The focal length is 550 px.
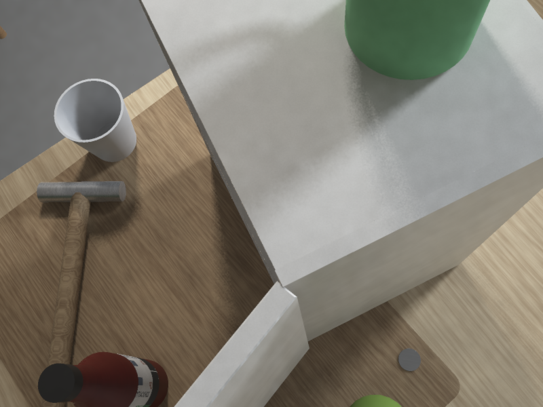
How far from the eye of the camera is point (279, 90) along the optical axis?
1.116ft

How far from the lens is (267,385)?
0.500m

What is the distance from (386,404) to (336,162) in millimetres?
355

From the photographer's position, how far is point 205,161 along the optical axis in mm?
745

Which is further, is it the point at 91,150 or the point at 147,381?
the point at 91,150

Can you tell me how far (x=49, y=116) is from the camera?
62.53 inches

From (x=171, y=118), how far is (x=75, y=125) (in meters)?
0.128

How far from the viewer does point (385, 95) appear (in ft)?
1.092

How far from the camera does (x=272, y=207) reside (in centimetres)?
31.6

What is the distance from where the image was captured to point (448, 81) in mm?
333

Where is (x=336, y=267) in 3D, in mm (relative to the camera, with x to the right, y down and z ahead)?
(38, 37, 322)

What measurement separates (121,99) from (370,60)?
42.7 cm

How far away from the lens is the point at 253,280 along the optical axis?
0.687 meters

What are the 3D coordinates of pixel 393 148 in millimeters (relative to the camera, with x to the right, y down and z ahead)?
(71, -32, 322)

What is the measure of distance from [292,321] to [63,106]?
48.2 cm

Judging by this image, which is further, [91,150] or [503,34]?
[91,150]

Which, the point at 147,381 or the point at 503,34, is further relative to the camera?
the point at 147,381
